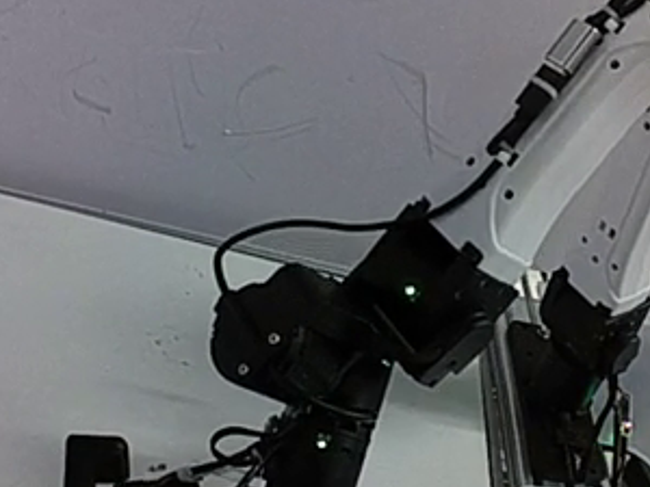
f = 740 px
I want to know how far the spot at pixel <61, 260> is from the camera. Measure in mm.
It's 687 millimetres away.

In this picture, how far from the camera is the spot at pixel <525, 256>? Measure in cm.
39.9 centimetres from the camera.

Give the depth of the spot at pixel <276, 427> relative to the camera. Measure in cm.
The depth is 41.1 centimetres.

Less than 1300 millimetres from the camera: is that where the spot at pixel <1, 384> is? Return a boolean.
true

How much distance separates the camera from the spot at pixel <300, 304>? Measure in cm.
Roughly 37.5 centimetres.

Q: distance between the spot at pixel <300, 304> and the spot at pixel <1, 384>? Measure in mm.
Around 313 millimetres, point to point.

